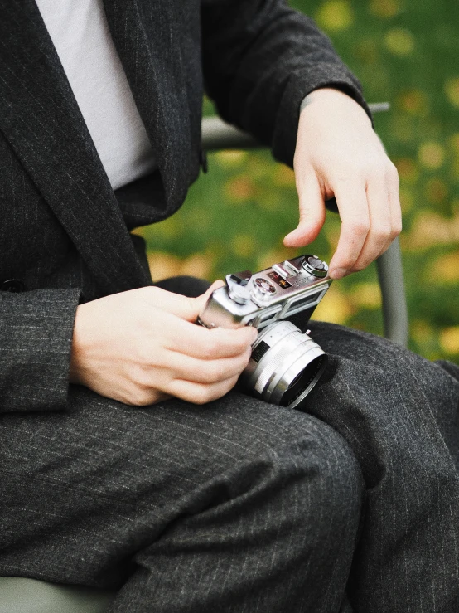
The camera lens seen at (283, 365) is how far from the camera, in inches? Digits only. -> 31.8
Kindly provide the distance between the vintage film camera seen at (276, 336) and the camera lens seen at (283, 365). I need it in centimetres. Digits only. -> 2.4
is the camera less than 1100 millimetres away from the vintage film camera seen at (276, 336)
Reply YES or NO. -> YES
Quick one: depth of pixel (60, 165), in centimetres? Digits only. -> 81.7
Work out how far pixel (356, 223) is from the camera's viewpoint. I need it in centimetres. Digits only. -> 84.0
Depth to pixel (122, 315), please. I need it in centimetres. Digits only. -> 78.7
